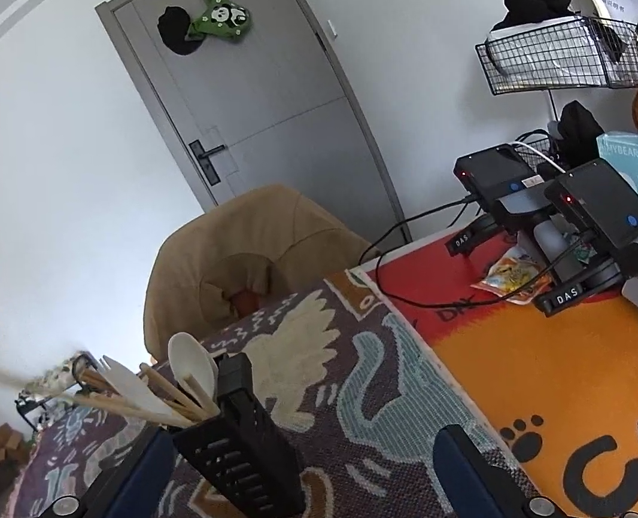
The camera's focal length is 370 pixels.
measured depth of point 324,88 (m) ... 1.65
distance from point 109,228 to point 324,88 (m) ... 1.24
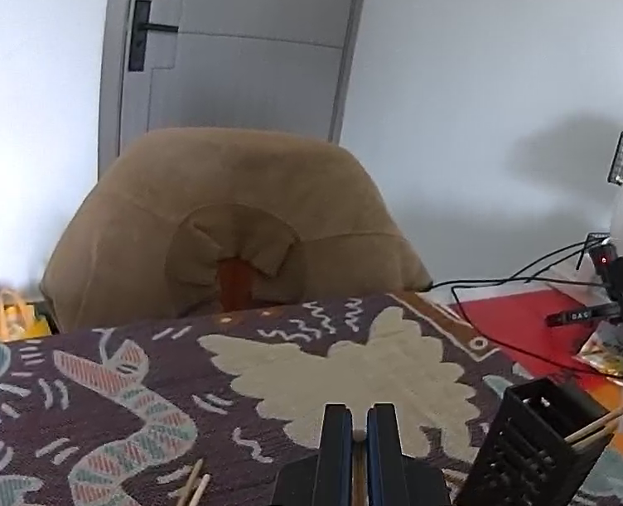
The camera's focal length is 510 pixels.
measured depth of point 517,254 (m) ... 1.16
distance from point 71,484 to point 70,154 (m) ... 1.43
